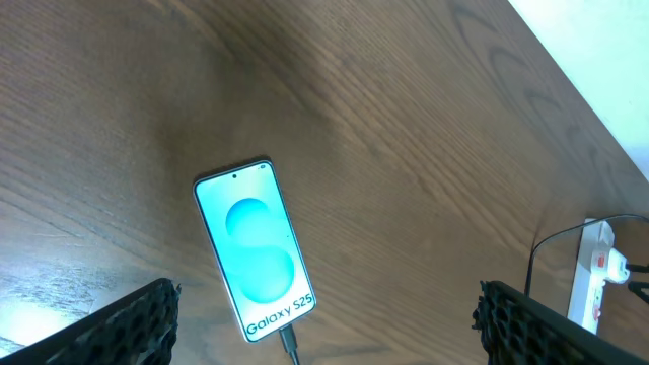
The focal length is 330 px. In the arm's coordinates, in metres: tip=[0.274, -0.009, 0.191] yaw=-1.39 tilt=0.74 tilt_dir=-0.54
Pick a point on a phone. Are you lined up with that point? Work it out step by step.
Phone: pixel (237, 194)
Spot straight below the gripper: (197, 240)
Error right in the picture ≈ 0.030 m
Error up in the picture ≈ 0.038 m
Picture right, in the arm's axes = (cos(yaw), sin(yaw)) = (cos(-1.39), sin(-1.39)) = (0.180, -0.984)
Picture up, in the arm's axes = (-sin(yaw), cos(yaw)) = (0.984, 0.180)
Move = error right × picture right + error up × picture up = 0.030 × (0.180, -0.984) + 0.038 × (0.984, 0.180) = (0.043, -0.023) m
New position = tip + move = (0.274, -0.009) + (0.043, -0.023) = (0.317, -0.032) m
Length of the move = √(0.043² + (-0.023)²) = 0.049 m
Lined up (within 0.02 m)? 0.049 ≥ 0.02, so no
